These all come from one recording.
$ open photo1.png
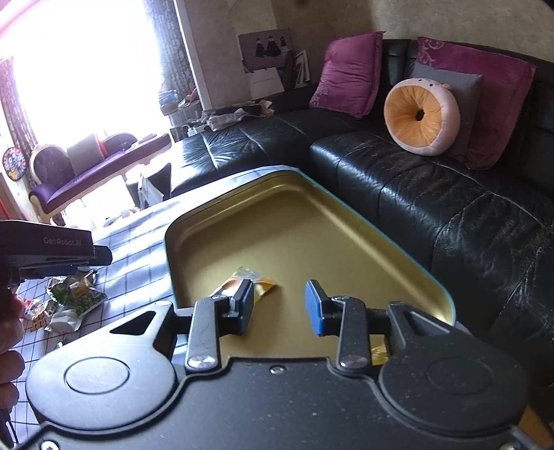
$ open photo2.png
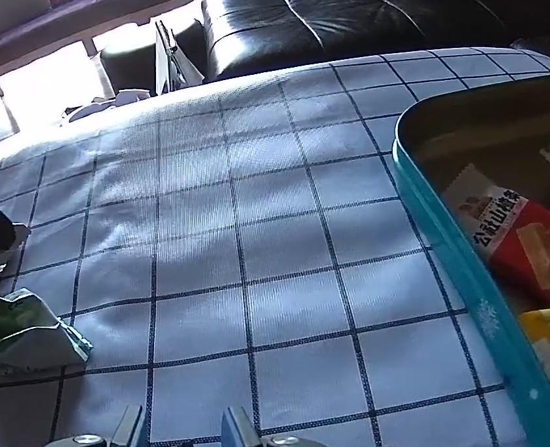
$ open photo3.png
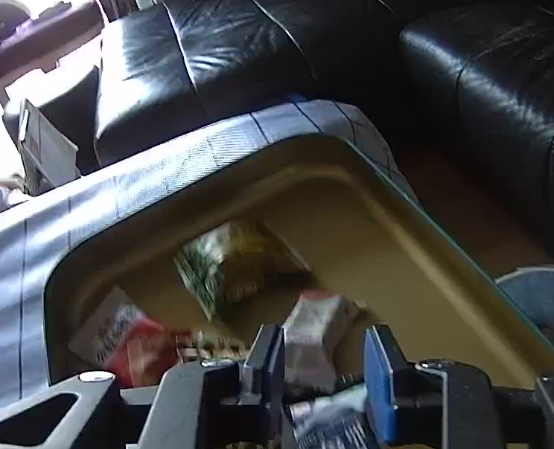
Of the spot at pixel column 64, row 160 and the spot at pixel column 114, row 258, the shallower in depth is the spot at pixel column 114, row 258.
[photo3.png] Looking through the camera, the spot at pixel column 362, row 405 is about 205mm away.
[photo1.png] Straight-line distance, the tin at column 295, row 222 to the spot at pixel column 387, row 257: 122mm.
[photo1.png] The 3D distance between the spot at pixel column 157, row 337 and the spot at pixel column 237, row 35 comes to 2363mm.
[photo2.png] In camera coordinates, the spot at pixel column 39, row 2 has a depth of 2113mm.
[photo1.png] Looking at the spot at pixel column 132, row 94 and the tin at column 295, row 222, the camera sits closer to the tin at column 295, row 222.
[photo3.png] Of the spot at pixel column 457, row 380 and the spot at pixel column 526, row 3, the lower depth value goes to the spot at pixel column 457, row 380.
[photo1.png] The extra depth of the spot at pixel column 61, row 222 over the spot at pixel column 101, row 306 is 1720mm.
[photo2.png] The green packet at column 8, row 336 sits 169mm from the camera.
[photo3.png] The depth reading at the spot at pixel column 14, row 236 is 398mm.
